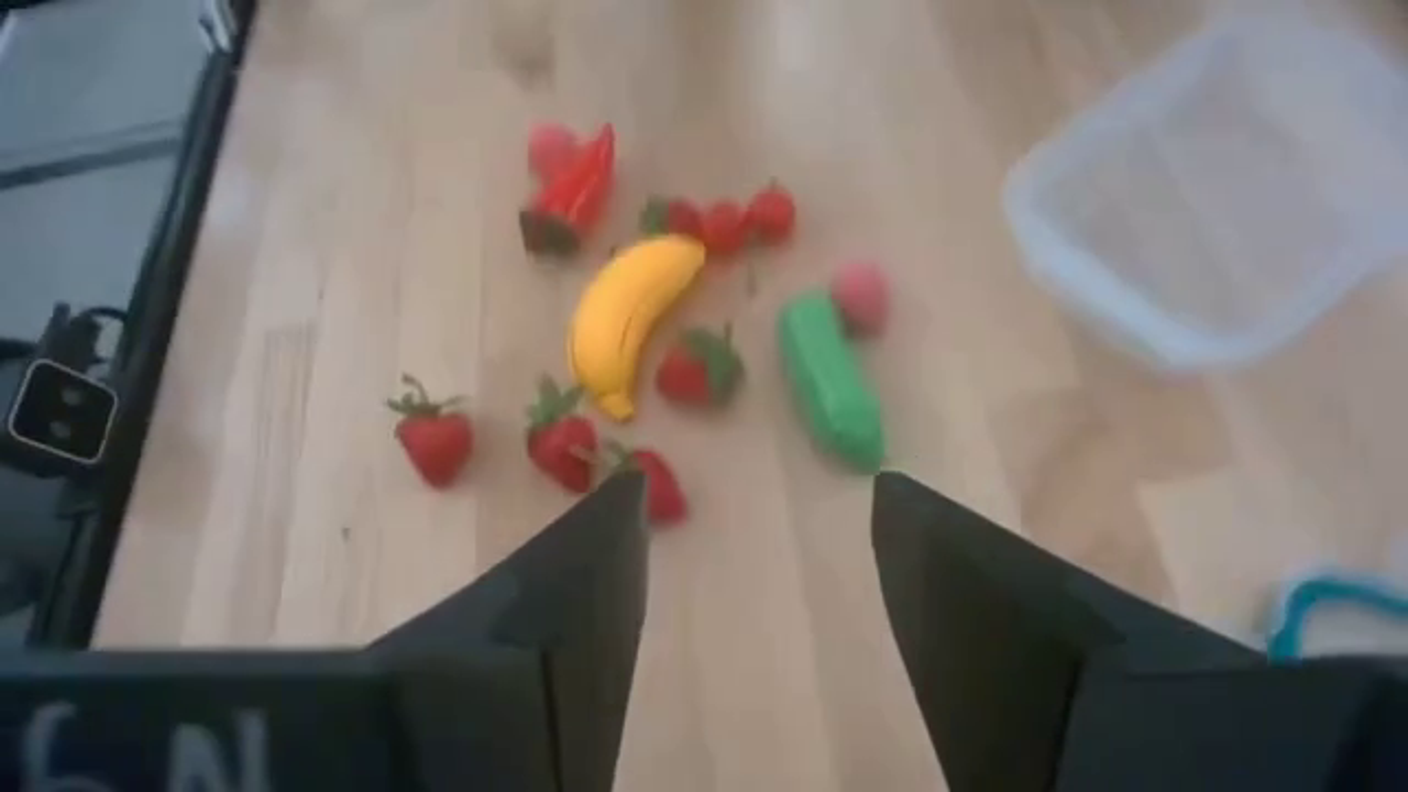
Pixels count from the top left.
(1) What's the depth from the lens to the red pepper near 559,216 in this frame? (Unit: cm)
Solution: About 37.2 cm from the camera.
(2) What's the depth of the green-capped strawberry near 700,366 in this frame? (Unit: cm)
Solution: About 32.2 cm from the camera.
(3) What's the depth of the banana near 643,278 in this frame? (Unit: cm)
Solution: About 34.5 cm from the camera.
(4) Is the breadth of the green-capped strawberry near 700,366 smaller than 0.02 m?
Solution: No.
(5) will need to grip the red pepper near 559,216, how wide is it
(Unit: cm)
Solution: 2.9 cm
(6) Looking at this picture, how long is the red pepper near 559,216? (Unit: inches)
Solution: 2.7 in or so.
